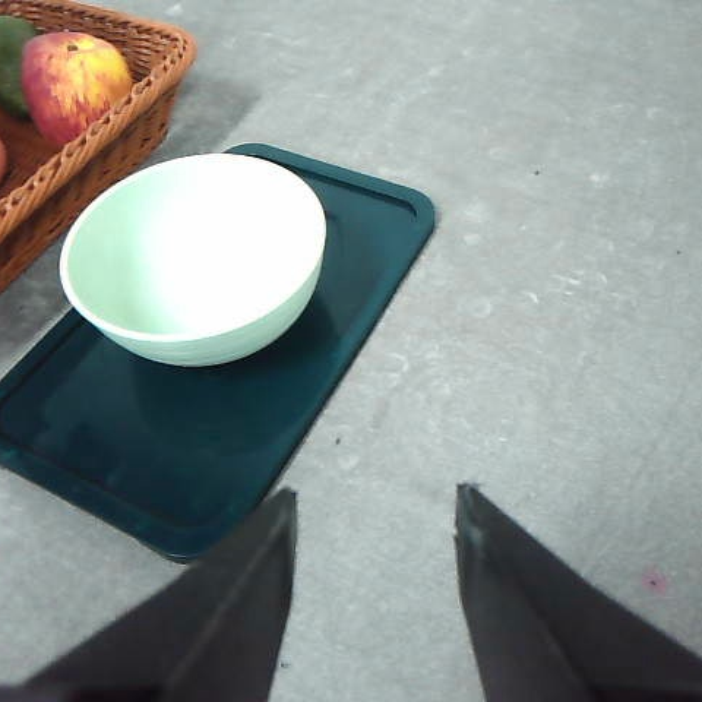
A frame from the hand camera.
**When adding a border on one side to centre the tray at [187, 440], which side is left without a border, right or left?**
right

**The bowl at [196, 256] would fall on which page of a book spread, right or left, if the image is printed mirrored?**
right

